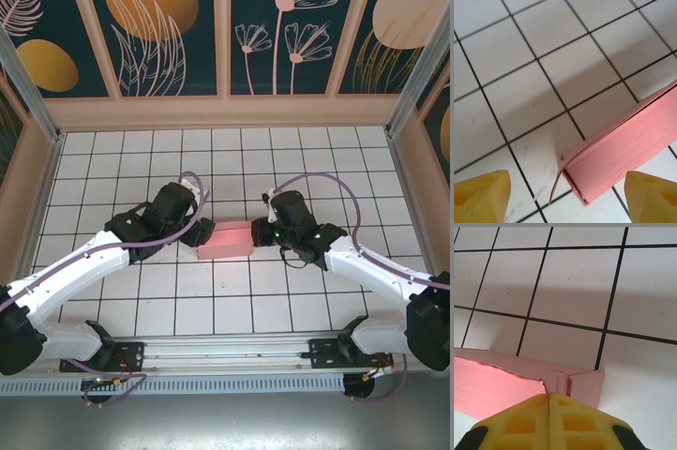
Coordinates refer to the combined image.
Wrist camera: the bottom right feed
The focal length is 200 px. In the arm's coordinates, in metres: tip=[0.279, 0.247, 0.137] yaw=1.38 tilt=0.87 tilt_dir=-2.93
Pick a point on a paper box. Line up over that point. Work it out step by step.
Paper box: at (478, 385)
Going straight down, the gripper lands at: (594, 400)
Gap right in the image ~ -0.066 m
Gap up in the image ~ 0.012 m
Image right, in the arm's axes = (cos(yaw), sin(yaw)) = (cos(1.38), sin(1.38)) = (0.190, 0.982)
Image up, in the arm's axes = (-sin(yaw), cos(yaw)) = (-0.982, 0.190)
Move = gap right * image right + gap up * image up = -0.066 * (0.190, 0.982) + 0.012 * (-0.982, 0.190) = (-0.024, -0.063) m
Target = tip + move = (0.279, 0.247) + (-0.024, -0.063) = (0.255, 0.184) m
Distance to move = sqrt((-0.024)**2 + (-0.063)**2) = 0.067 m
Lined up before the move (within 0.02 m)? 0.067 >= 0.02, so no
